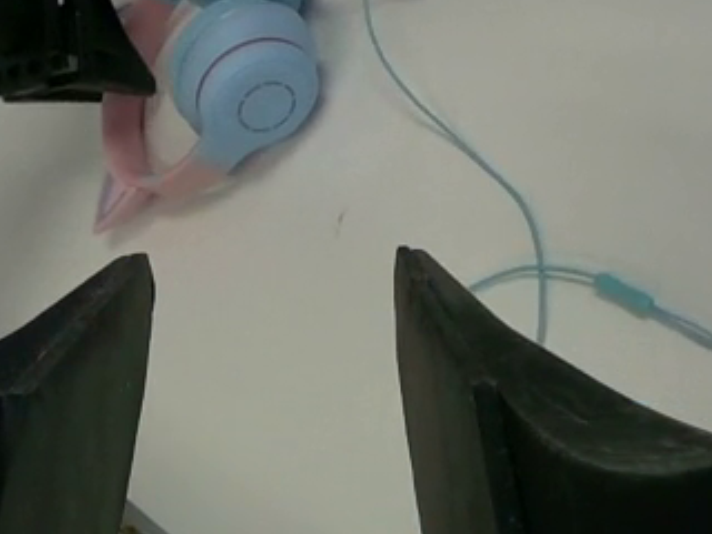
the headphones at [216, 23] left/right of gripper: left
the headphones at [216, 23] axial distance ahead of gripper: 0.27 m
